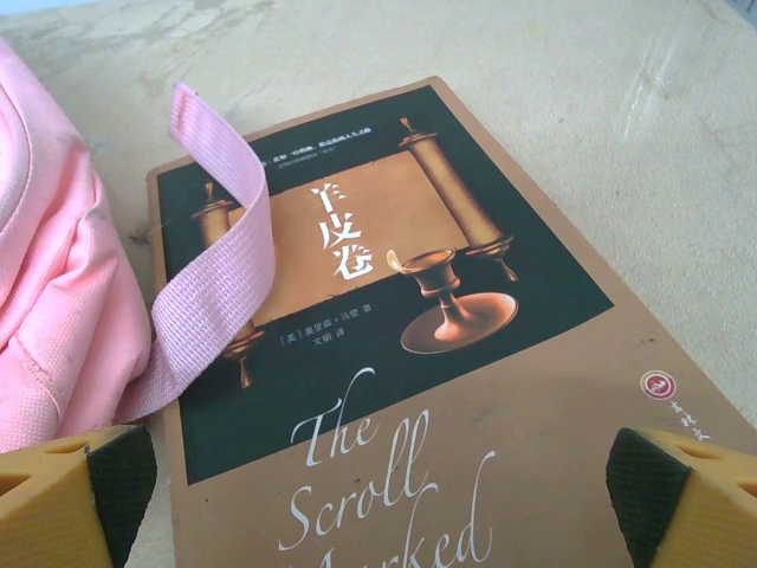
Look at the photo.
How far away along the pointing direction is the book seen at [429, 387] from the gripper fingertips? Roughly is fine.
39 mm
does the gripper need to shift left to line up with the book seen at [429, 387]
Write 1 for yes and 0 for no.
0
